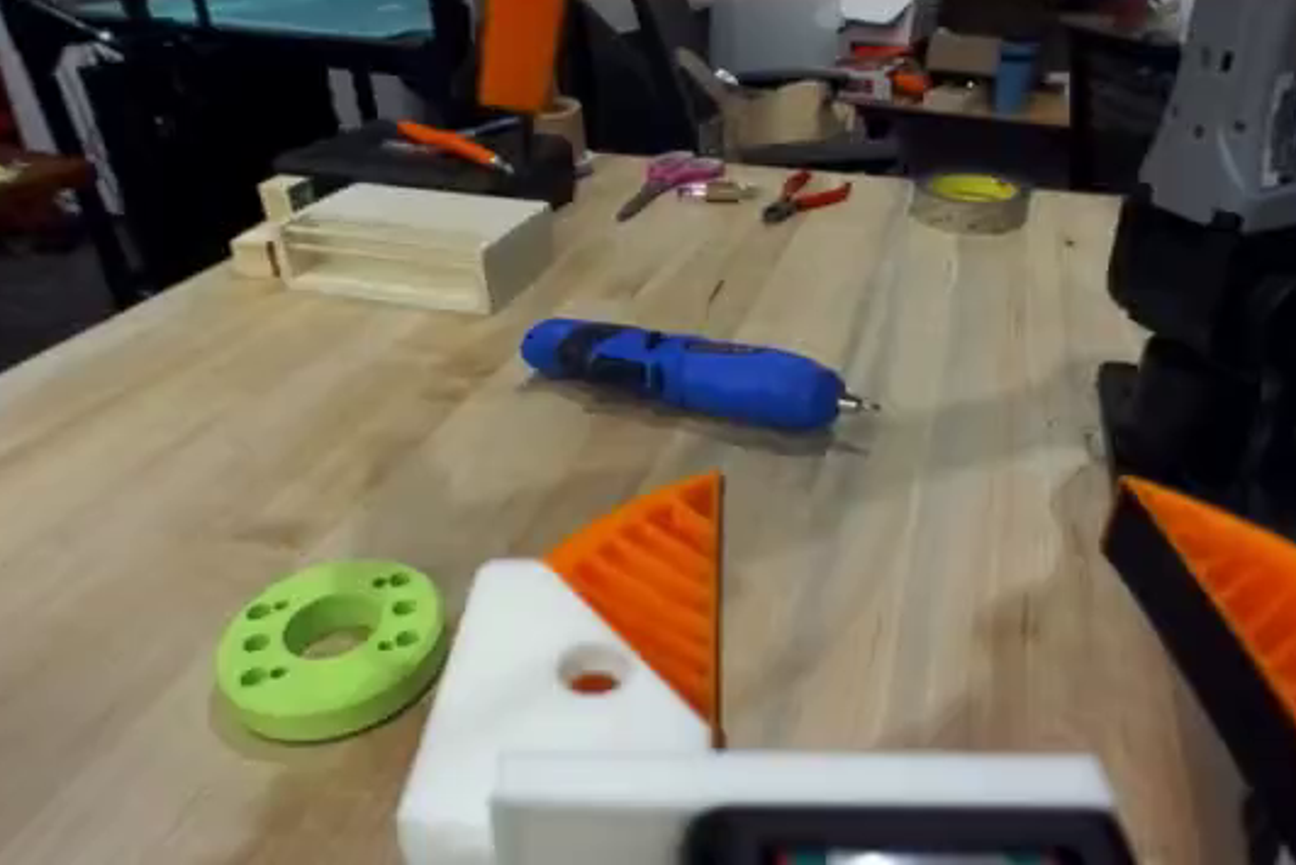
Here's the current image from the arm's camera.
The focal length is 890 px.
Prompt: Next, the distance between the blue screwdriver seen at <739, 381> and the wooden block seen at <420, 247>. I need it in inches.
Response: Roughly 11.7 inches.

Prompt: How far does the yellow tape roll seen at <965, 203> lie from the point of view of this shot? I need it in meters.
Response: Roughly 0.793 meters.

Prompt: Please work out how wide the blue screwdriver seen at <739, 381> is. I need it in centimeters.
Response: Roughly 4.3 centimeters.

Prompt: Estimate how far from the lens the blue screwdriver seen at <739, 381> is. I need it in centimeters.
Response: Roughly 50.4 centimeters.

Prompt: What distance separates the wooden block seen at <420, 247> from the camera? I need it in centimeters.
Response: Roughly 65.8 centimeters.

